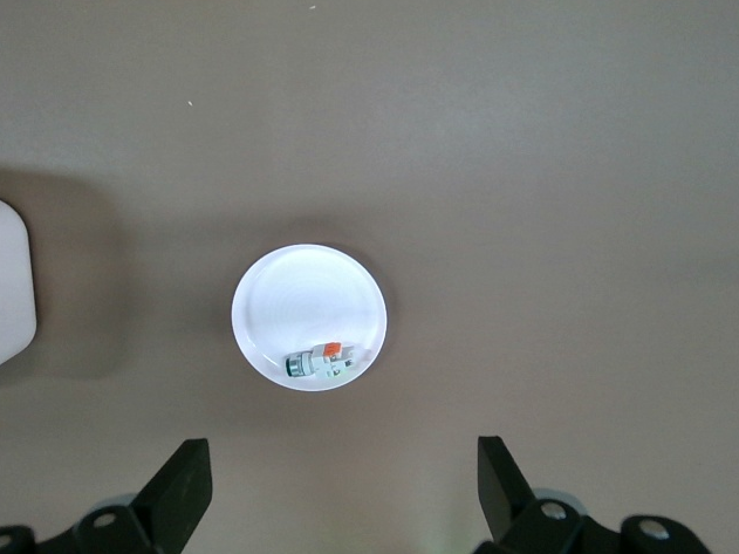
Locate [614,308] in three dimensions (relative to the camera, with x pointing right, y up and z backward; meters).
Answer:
(0.297, -0.038, -0.543)

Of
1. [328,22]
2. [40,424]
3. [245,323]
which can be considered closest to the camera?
[328,22]

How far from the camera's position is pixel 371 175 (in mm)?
512

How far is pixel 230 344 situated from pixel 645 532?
1.744 feet

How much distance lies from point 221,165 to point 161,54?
0.130 meters

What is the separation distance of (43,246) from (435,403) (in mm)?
517

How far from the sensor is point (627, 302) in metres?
0.541

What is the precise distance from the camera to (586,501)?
0.613 metres

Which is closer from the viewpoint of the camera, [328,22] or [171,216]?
[328,22]

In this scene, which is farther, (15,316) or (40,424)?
(40,424)

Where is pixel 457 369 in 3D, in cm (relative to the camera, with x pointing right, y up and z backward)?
(11.1, -11.7, -56.9)

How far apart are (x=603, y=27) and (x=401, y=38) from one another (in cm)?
21.2

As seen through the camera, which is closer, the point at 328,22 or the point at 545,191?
the point at 328,22

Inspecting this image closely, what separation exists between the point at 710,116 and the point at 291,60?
458mm

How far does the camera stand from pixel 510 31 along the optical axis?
0.471 meters

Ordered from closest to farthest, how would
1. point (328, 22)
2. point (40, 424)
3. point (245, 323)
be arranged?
point (328, 22)
point (245, 323)
point (40, 424)

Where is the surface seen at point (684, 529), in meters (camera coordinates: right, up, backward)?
(0.068, -0.054, -0.095)

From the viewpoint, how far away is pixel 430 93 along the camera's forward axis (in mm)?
489

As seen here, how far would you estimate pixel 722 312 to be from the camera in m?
0.540

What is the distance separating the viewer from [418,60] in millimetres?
481

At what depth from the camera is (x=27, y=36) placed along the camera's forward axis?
486 mm

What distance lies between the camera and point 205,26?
47.9cm

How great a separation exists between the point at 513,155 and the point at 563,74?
97 millimetres
